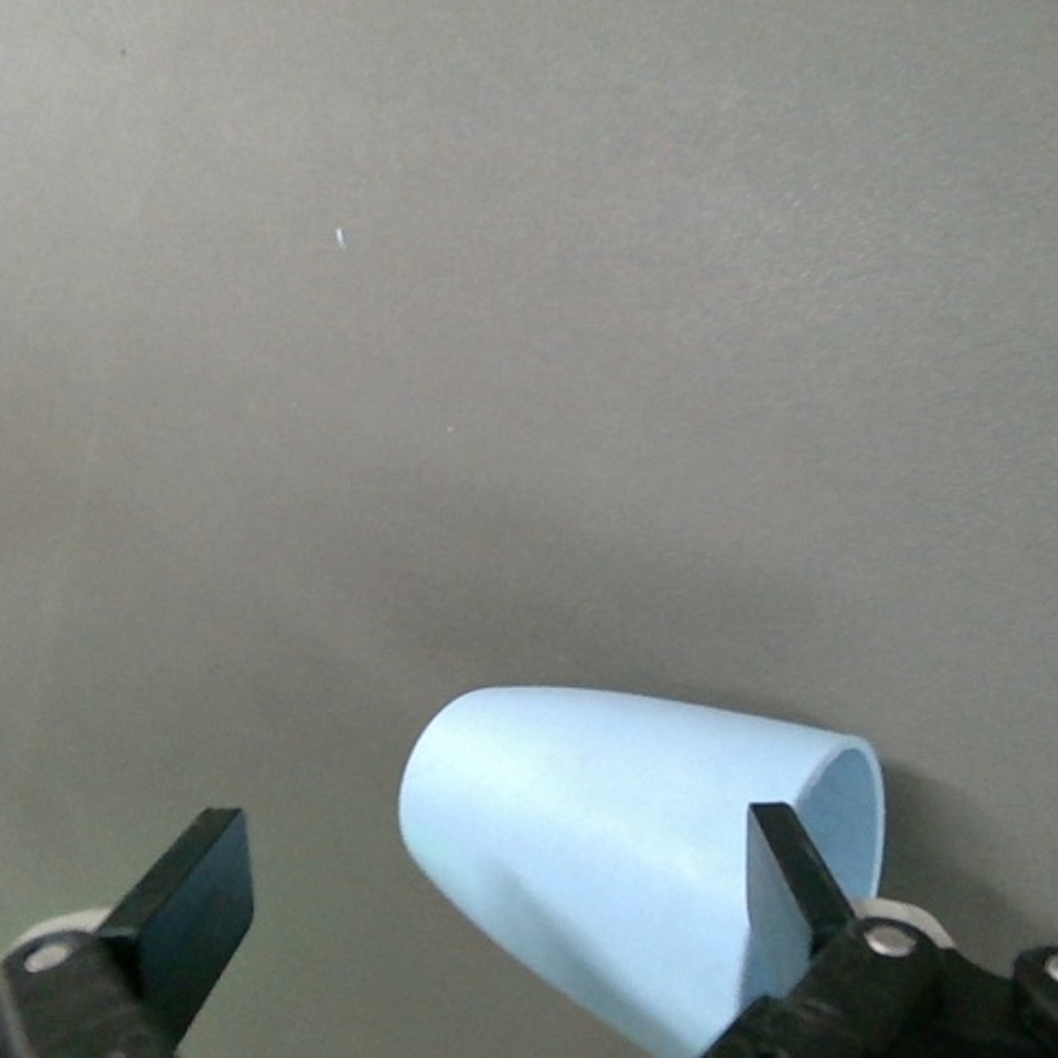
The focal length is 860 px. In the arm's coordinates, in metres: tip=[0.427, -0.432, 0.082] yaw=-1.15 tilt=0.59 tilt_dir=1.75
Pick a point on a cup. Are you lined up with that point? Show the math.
Cup: at (616, 847)
Where the gripper would land: (556, 835)
Error right in the picture ≈ 0.014 m
Error up in the picture ≈ 0.000 m
Picture right, in the arm's axes = (cos(yaw), sin(yaw)) = (cos(-1.15), sin(-1.15)) = (0.408, -0.913)
Picture up, in the arm's axes = (-sin(yaw), cos(yaw)) = (0.913, 0.408)
Move = error right · picture right + error up · picture up = 0.014 · (0.408, -0.913) + 0.000 · (0.913, 0.408) = (0.006, -0.013) m
Target = tip + move = (0.427, -0.432) + (0.006, -0.013) = (0.433, -0.445) m
Length of the move = √(0.006² + (-0.013)²) = 0.014 m
Lined up (within 0.02 m)? 0.014 < 0.02, so yes
